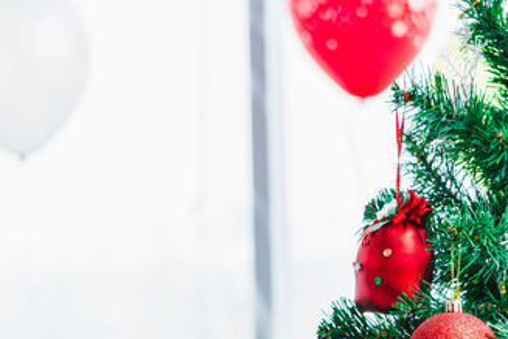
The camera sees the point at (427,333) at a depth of 70.6cm.
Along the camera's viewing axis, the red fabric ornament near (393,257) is 81.7cm out.
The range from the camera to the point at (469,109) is 75.7cm.
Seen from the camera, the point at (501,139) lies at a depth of 74.4cm.
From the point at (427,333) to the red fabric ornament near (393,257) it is 11.8cm.
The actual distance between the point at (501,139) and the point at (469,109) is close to 2.8cm.
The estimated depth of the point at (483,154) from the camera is 75.4cm.
